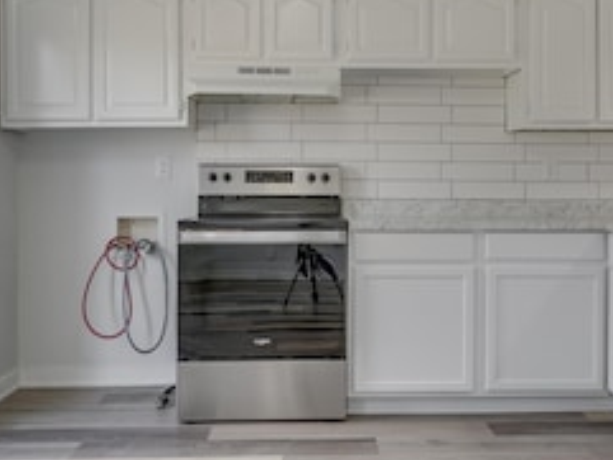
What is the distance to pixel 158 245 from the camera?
388 centimetres

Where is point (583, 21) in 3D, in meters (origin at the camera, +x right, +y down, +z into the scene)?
(1.34, -1.00, 3.48)

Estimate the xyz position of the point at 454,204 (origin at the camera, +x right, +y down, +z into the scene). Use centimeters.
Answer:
(77, -14, 385)

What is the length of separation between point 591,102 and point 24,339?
3.05 meters

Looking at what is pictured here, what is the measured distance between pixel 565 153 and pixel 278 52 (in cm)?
159

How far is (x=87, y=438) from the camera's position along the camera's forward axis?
316cm

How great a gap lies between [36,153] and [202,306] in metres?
1.25

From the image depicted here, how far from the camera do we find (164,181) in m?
3.85

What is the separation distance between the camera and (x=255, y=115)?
381cm

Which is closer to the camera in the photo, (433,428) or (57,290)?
(433,428)

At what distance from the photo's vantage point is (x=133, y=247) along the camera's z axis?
3.82 m

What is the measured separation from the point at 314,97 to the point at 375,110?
35cm

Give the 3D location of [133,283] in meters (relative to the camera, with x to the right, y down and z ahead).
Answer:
(-0.88, 0.26, 3.89)

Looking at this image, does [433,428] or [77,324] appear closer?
[433,428]

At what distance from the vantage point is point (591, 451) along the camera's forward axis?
295cm

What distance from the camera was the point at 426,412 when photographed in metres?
3.46

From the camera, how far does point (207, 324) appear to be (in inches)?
134

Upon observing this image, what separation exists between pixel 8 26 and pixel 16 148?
2.06 ft

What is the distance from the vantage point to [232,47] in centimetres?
347

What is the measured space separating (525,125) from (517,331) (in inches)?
39.6
